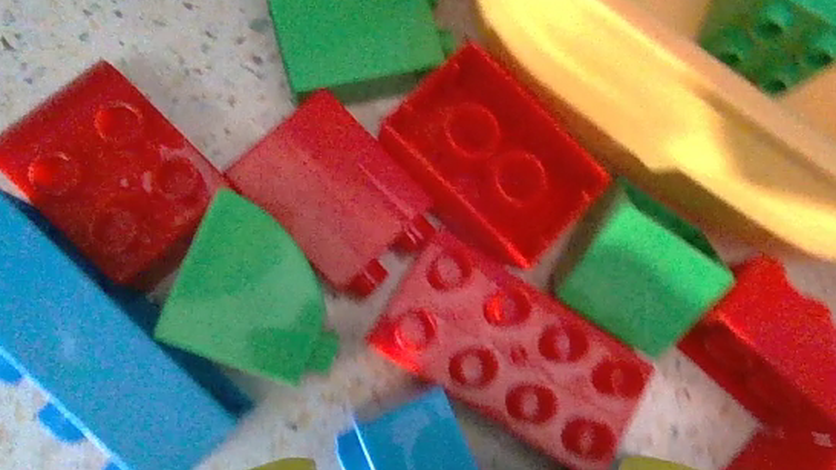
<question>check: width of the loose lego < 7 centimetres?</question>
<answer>Yep.</answer>
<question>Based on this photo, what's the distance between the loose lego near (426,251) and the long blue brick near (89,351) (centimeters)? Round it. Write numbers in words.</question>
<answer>Seven centimetres.</answer>
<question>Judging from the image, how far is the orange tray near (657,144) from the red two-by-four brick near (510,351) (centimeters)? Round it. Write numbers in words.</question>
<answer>Six centimetres.</answer>
